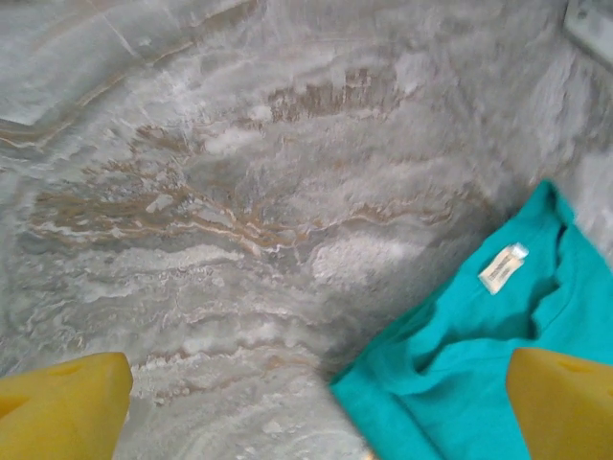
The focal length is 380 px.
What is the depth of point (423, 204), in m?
0.28
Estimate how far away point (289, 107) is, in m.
0.27
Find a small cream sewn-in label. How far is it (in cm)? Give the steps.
Position in the image: (505, 264)
Endpoints: (494, 258), (512, 274)
Span in pixels = sqrt((512 - 494)^2 + (274 - 258)^2) = 24 px
Actual span ≈ 1.7 cm
Depth = focal length * actual span / span in pixels = 380 * 1.7 / 24 = 26.9 cm
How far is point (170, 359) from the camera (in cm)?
20.0
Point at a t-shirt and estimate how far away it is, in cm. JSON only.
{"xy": [424, 392], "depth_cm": 22.3}
